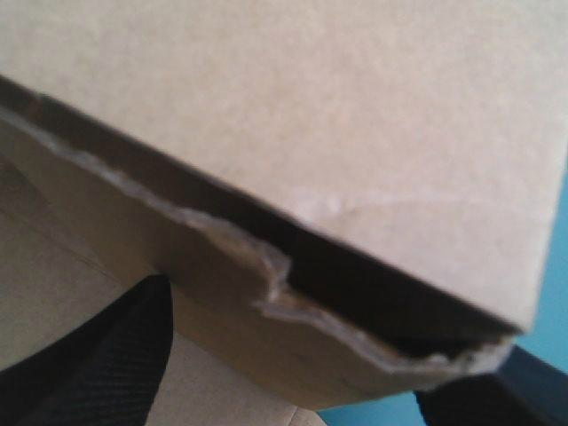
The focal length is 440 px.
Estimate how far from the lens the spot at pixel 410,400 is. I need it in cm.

~22.4 cm

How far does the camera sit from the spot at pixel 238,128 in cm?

~6.4 cm

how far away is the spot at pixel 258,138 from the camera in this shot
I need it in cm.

~6.4 cm

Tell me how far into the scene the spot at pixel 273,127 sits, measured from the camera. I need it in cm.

~6.5 cm

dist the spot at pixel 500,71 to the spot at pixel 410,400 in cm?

~20.1 cm

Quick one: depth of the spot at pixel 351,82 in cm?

~6.8 cm

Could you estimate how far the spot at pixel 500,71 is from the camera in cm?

~7.0 cm

